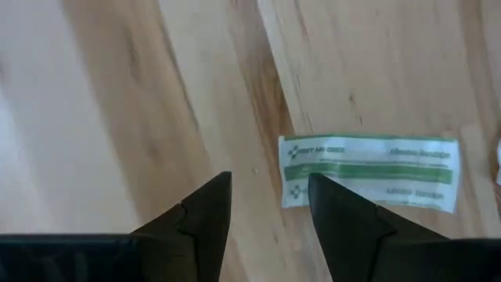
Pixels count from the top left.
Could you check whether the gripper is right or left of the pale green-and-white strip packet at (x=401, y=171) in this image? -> Left.
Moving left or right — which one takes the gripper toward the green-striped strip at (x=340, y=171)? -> Right.
